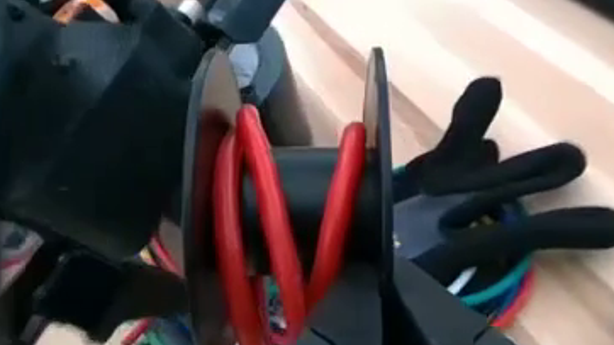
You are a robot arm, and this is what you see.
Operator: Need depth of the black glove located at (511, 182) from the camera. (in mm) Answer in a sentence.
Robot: The estimated depth of the black glove located at (511, 182) from the camera is 262 millimetres.
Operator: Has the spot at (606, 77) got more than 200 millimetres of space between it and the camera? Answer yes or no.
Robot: Yes
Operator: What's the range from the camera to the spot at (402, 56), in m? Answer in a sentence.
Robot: The spot at (402, 56) has a depth from the camera of 0.380 metres.
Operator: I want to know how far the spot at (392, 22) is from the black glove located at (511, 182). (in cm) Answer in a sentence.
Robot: The spot at (392, 22) and the black glove located at (511, 182) sit about 18.7 centimetres from each other.
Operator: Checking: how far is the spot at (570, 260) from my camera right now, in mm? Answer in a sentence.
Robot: The spot at (570, 260) has a depth from the camera of 257 millimetres.
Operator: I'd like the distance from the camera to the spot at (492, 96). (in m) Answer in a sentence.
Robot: The camera sees the spot at (492, 96) at a depth of 0.279 metres.
